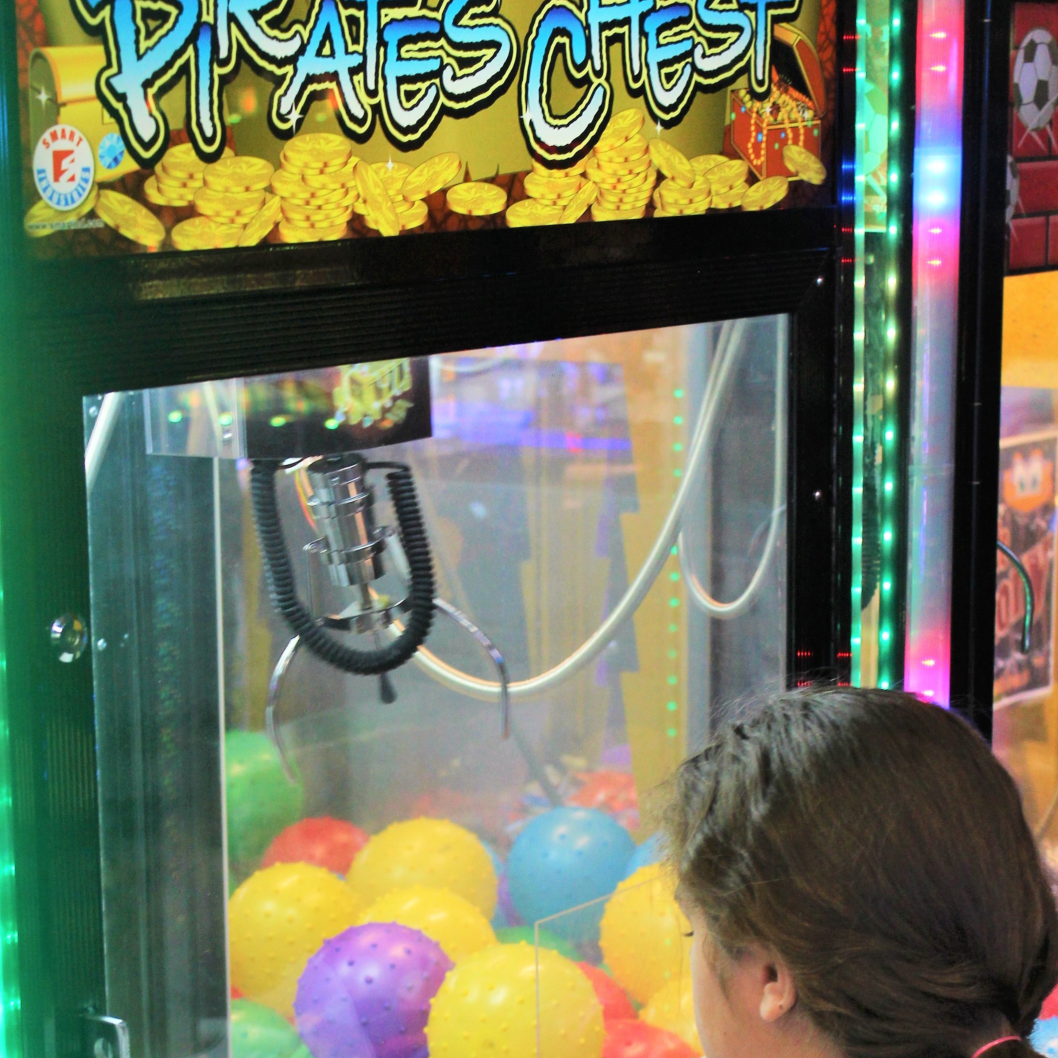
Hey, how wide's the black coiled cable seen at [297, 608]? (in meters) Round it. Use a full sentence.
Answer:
The black coiled cable seen at [297, 608] measures 0.21 m across.
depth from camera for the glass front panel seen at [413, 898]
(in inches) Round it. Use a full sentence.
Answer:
The distance between the lens and the glass front panel seen at [413, 898] is 107 in.
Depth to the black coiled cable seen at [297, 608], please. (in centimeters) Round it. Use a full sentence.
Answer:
In this image, the depth of the black coiled cable seen at [297, 608] is roughly 258 cm.
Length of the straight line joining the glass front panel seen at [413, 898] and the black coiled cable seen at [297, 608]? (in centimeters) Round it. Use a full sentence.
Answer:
The vector from the glass front panel seen at [413, 898] to the black coiled cable seen at [297, 608] has a length of 31 cm.
